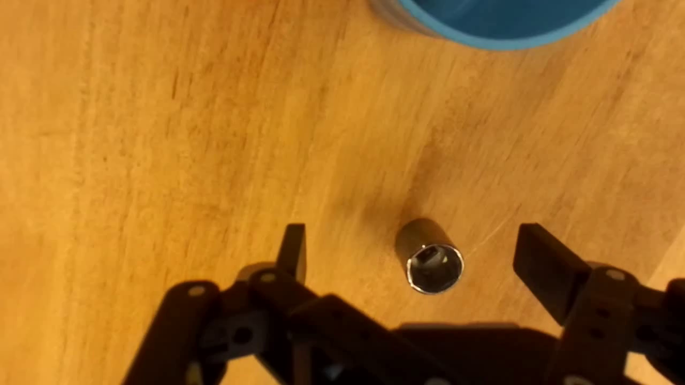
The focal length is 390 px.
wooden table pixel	(161, 161)
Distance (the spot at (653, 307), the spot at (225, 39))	18.0cm
